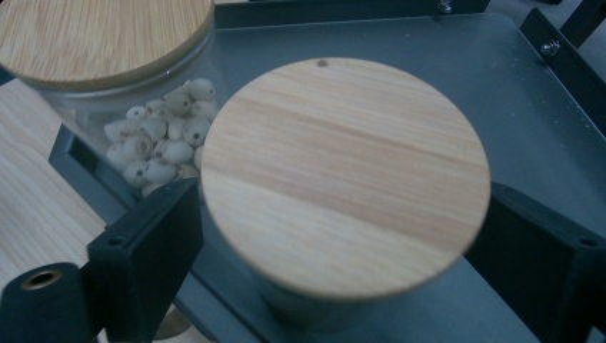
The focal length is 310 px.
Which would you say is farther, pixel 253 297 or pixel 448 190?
pixel 253 297

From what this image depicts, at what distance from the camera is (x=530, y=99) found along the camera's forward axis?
0.18 metres

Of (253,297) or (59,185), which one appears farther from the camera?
(59,185)

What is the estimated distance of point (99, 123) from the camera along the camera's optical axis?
9.6 centimetres

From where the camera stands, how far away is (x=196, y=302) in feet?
0.36

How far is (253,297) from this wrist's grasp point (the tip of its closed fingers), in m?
0.05

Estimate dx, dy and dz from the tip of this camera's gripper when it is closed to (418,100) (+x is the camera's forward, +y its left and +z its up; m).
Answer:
(-0.036, -0.020, 0.024)

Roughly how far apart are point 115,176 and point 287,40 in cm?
13.5

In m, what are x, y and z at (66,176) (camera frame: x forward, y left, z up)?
(0.135, 0.104, -0.002)

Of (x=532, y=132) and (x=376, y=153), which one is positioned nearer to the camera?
(x=376, y=153)

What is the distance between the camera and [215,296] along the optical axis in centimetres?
11.5

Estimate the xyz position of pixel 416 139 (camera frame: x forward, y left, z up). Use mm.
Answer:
(71, -26, 7)

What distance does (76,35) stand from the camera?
0.09 metres

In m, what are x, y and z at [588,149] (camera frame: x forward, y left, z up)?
(0.164, -0.152, 0.012)

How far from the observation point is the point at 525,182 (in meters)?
0.15

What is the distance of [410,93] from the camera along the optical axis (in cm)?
7.8

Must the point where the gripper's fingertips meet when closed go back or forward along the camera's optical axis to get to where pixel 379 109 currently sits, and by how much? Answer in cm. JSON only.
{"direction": "back", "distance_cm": 3.7}

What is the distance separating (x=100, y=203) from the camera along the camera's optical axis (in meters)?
0.13

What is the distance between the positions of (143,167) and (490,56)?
0.21 meters

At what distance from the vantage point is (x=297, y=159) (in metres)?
0.07

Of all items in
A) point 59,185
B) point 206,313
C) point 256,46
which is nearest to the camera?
point 206,313

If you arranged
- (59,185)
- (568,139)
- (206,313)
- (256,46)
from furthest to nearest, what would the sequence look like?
1. (59,185)
2. (256,46)
3. (568,139)
4. (206,313)

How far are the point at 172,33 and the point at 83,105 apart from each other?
32mm

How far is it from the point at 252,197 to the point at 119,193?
10.3 centimetres

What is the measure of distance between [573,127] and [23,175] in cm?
42.9

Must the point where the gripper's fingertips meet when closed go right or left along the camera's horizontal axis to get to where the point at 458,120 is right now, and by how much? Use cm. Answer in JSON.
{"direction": "right", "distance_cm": 2.8}

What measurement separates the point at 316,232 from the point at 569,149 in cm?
17.6
